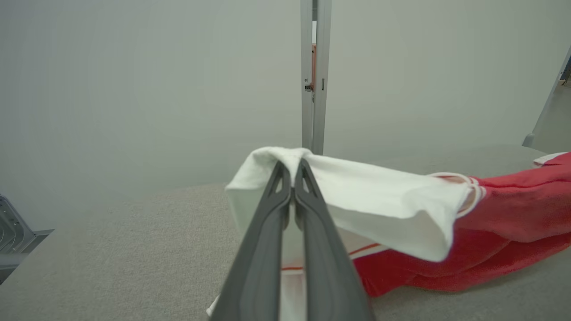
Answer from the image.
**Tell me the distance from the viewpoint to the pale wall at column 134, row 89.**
roughly 0.570 m

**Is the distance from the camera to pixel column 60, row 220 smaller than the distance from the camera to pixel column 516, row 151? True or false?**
false

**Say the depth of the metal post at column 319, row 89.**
roughly 0.656 m

